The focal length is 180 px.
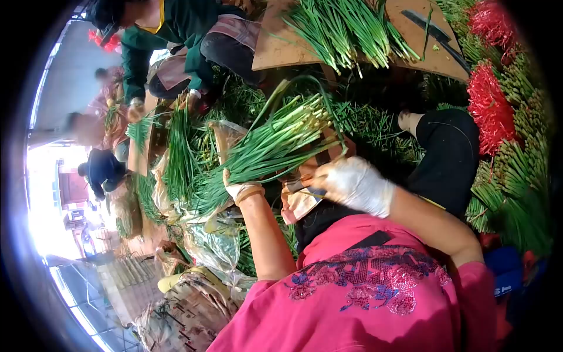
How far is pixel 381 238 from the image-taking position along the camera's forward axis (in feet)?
0.84

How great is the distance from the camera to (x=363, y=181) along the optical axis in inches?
11.17

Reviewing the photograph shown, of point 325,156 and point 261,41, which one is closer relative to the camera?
point 325,156

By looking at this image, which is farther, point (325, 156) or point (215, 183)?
point (215, 183)

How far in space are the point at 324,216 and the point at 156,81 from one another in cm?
96.1

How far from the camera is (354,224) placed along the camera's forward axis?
325 millimetres

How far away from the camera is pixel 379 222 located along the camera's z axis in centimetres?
30.8

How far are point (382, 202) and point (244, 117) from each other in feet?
2.95

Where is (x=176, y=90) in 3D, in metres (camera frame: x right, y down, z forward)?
(-0.578, -0.447, 0.719)

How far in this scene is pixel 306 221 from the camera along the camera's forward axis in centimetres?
42.4

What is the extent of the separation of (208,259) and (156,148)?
1.39 m

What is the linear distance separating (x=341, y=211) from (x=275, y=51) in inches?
19.63

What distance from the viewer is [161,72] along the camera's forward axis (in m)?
0.63

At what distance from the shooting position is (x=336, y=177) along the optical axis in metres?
0.30

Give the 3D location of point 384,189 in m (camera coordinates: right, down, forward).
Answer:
(0.166, 0.021, 0.279)

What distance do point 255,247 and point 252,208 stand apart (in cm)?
8.6

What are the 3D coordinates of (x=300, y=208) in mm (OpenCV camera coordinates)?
(30, 75, 413)

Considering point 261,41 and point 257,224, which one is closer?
point 257,224

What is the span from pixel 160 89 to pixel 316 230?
0.94 m

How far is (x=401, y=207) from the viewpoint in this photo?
27.1 cm

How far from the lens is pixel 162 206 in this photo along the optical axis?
0.71 meters
